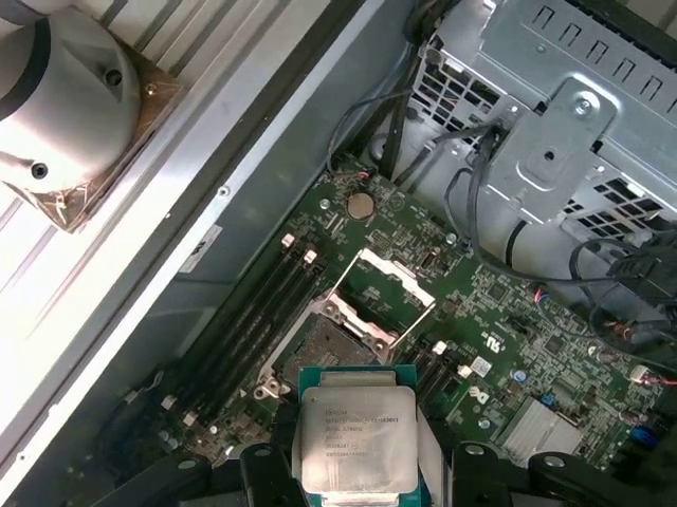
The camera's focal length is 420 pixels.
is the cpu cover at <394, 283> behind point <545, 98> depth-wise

yes

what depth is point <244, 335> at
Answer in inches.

12.6 inches

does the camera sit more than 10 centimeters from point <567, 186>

yes

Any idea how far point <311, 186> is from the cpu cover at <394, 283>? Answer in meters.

0.099 meters

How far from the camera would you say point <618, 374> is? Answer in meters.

0.312 meters

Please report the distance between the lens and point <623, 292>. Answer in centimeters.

30.4 centimeters

